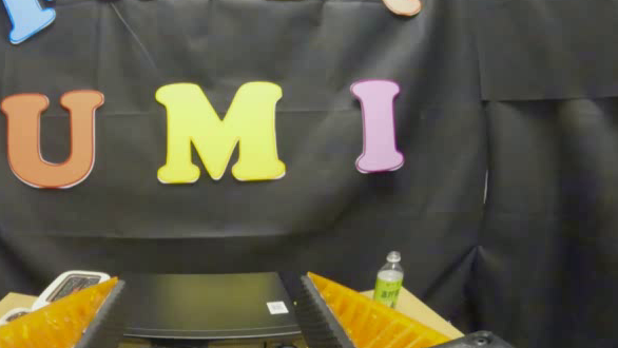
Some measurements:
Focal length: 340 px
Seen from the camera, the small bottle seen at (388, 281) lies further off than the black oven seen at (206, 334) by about 29 centimeters.
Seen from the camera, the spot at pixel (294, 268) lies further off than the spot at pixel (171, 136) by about 14 centimeters.
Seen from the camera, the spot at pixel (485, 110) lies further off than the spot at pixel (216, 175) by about 19 centimeters.
